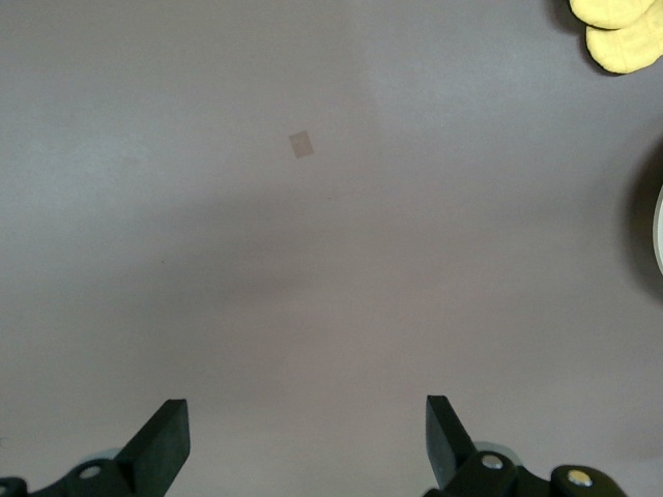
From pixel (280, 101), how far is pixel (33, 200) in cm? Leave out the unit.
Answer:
35.9
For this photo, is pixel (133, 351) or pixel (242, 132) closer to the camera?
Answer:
pixel (242, 132)
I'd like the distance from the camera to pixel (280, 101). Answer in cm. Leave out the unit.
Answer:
48.9
